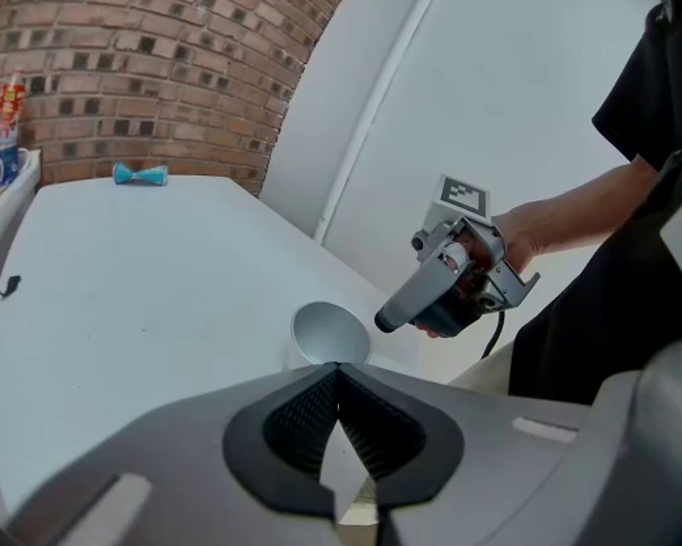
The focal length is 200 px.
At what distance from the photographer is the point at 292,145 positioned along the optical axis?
0.702 m

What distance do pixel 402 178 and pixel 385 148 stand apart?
11.1 cm

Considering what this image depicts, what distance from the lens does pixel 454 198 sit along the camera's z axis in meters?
0.187

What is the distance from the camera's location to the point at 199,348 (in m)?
0.179

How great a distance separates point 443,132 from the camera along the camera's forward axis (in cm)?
43.6

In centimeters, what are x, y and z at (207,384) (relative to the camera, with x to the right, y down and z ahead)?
(-12.9, 10.9, 15.6)

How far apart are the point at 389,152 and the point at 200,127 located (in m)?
0.631

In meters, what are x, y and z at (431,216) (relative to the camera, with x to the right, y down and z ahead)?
(0.102, -0.064, 0.208)

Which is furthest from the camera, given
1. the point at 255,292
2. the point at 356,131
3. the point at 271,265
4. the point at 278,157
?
the point at 278,157

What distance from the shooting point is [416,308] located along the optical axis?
16.3 cm

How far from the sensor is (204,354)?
178 millimetres

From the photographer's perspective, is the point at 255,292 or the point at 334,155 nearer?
the point at 255,292

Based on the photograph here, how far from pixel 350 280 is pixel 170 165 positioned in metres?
0.706

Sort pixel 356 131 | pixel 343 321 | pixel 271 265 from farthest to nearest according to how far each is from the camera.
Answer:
pixel 356 131, pixel 271 265, pixel 343 321

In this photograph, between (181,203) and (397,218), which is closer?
(181,203)

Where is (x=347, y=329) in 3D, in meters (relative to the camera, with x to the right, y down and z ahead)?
(0.006, 0.055, 0.190)

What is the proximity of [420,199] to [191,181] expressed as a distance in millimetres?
688

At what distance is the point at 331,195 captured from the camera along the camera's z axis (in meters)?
0.643

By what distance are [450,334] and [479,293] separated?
5.4cm

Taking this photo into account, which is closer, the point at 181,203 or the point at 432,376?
the point at 181,203

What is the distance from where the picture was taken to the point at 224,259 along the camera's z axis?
30.4 centimetres

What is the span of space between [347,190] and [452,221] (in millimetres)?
504

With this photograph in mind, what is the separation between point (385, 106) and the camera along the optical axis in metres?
0.492
